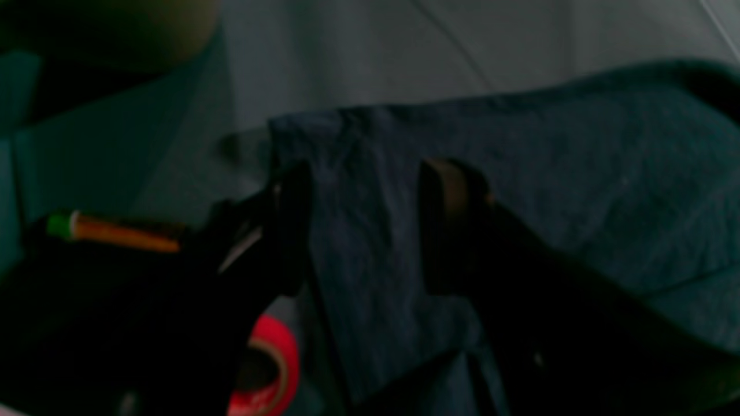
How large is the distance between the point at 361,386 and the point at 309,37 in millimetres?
181

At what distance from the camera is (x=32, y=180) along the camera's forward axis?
0.134m

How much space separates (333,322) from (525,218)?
0.123 meters

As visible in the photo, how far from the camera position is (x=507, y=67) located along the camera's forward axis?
0.176m

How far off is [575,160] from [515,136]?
1.67 inches

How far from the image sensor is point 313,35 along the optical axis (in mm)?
155

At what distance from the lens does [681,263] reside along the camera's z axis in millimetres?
206

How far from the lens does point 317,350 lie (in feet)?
0.532

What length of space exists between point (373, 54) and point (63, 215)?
0.156 m

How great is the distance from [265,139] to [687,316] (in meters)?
0.290

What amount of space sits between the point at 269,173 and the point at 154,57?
0.065 m

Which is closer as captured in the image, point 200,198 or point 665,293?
point 200,198

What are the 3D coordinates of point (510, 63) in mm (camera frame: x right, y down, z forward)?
(76, -83, 176)

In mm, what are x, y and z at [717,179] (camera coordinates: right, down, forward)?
(231, -22, 209)

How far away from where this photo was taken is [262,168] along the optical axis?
153 millimetres

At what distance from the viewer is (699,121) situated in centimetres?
20.3

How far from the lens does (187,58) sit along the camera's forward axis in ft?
0.464

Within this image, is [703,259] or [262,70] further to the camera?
[703,259]

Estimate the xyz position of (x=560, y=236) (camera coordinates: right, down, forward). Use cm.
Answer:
(11.0, 1.5, 18.7)

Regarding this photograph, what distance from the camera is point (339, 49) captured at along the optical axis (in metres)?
0.158
